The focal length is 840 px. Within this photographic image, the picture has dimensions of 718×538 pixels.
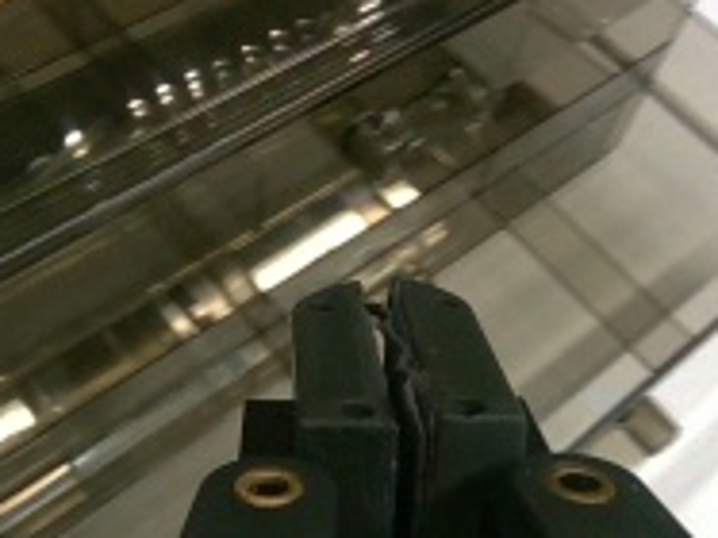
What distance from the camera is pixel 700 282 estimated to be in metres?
0.266

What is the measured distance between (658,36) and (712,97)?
0.075 feet

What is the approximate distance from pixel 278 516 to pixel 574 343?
7.53 inches

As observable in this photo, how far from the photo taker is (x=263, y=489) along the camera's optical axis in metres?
0.074

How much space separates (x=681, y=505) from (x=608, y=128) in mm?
117

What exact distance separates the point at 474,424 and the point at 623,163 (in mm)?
231

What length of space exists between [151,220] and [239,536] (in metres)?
0.083

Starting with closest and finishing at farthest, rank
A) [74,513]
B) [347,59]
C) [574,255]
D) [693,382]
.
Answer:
[347,59] < [74,513] < [693,382] < [574,255]

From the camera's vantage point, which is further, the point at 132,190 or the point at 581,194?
the point at 581,194

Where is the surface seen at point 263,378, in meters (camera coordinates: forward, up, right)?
(0.218, -0.029, -0.026)

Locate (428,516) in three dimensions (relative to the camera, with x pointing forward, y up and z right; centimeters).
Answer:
(8.0, -2.4, 0.7)

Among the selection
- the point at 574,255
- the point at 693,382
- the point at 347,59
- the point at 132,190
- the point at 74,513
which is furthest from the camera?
the point at 574,255

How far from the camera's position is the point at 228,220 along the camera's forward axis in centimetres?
15.8

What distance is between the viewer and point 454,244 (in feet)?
0.820

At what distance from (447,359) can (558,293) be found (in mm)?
173

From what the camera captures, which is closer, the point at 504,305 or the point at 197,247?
the point at 197,247

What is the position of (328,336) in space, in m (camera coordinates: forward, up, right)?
(0.098, -0.008, -0.004)

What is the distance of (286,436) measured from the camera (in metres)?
0.086

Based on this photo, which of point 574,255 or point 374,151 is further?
point 574,255

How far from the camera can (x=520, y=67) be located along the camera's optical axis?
0.195 meters

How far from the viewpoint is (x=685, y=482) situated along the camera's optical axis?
0.743ft

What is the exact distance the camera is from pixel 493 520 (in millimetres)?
79

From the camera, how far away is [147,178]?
0.418 ft
